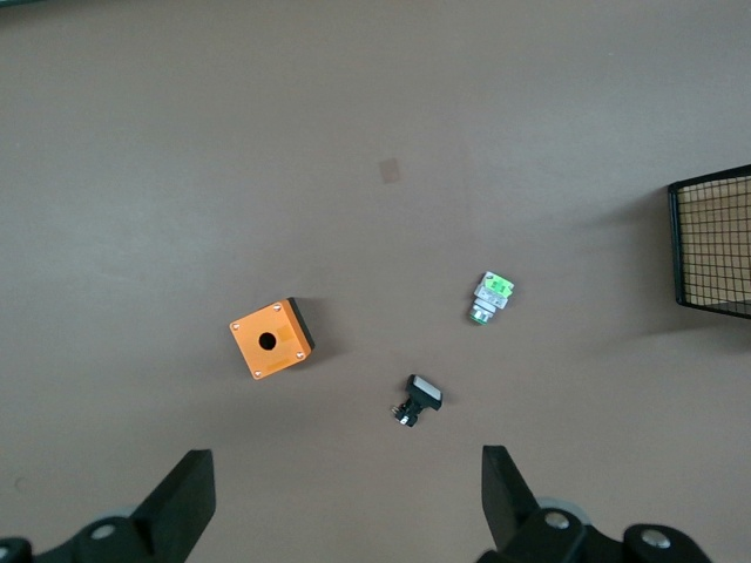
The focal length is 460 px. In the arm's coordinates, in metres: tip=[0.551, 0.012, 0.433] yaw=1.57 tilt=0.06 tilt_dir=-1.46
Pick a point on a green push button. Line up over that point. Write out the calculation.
Green push button: at (492, 297)
Spot straight below the gripper: (390, 301)
Offset right in the picture: about 0.127 m
Offset up in the picture: about 0.007 m
Picture right, in the arm's axes = (cos(yaw), sin(yaw)) = (cos(1.57), sin(1.57)) = (0.001, 1.000)
Picture up, in the arm's axes = (-sin(yaw), cos(yaw)) = (-1.000, 0.001)
Move = offset right * picture right + offset up * picture up = 0.127 * (0.001, 1.000) + 0.007 * (-1.000, 0.001) = (-0.007, 0.127) m
New position = tip + move = (0.551, 0.012) + (-0.007, 0.127) = (0.544, 0.139) m
Length of the move = sqrt((-0.007)^2 + 0.127^2) = 0.127 m
Lined up before the move (within 0.02 m)? 0.127 >= 0.02, so no
